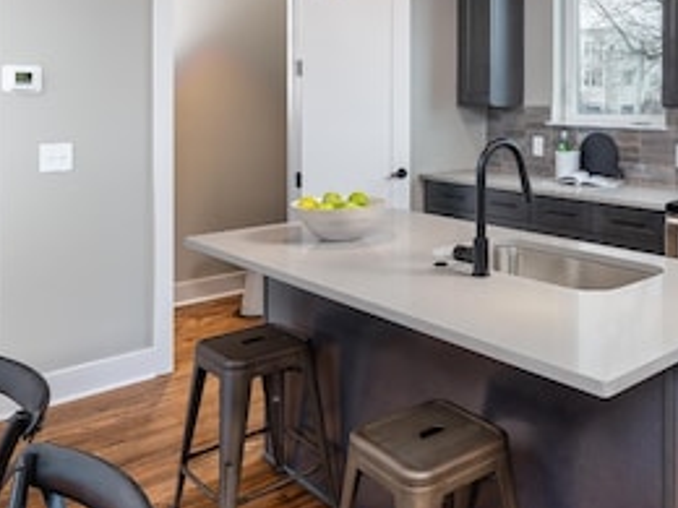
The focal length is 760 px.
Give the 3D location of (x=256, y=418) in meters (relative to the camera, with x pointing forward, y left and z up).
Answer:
(3.56, 0.30, -0.68)

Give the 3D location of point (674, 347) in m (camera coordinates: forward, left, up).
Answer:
(1.42, -0.66, -0.19)

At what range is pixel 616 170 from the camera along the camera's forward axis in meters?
4.25

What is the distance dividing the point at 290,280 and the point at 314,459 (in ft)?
2.96

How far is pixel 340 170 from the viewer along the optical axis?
183 inches

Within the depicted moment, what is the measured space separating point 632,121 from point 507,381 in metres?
2.89

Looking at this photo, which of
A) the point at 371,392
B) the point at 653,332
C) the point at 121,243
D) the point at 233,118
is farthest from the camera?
the point at 233,118

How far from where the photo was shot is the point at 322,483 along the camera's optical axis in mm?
2854

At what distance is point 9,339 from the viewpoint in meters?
3.86

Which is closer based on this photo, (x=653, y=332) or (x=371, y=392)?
(x=653, y=332)

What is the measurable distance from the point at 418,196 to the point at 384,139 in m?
0.47

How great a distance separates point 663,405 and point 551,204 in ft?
8.63

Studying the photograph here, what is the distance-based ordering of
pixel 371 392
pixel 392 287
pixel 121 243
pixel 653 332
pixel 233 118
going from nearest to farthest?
pixel 653 332
pixel 392 287
pixel 371 392
pixel 121 243
pixel 233 118

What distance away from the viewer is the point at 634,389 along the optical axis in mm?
1579

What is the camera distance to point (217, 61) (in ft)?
18.4

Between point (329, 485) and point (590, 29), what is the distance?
3.16 meters

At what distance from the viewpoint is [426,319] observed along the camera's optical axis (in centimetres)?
176

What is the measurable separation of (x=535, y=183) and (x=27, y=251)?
2.58m

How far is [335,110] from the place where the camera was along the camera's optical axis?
458cm

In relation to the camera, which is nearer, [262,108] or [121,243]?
[121,243]

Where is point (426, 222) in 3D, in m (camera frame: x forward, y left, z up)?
(3.01, -0.36, 0.13)

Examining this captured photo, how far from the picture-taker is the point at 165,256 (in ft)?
13.6

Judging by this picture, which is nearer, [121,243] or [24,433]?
[24,433]
